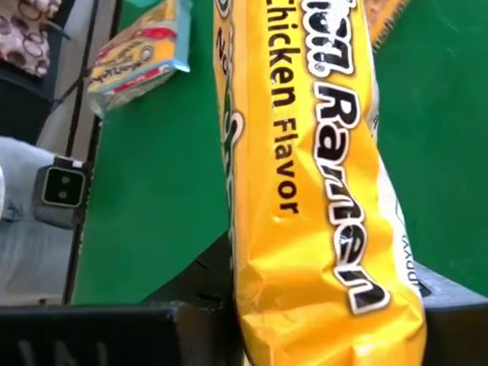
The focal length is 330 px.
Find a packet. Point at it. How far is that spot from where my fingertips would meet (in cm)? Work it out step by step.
Where the fingertips would meet: at (302, 240), depth ≈ 10.9 cm
Packet: at (143, 55), depth ≈ 33.3 cm
Forward = object depth - fingertip depth = 33.3 - 10.9 = 22.4 cm
Right of the fingertips ≈ -13.8 cm
Down from the fingertips ≈ -14.8 cm
Distance = √(forward² + right² + down²) = √(22.4² + (-13.8)² + (-14.8)²) = 30.2 cm
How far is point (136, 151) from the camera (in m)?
0.387
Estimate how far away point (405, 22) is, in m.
0.259
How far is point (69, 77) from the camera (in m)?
2.287
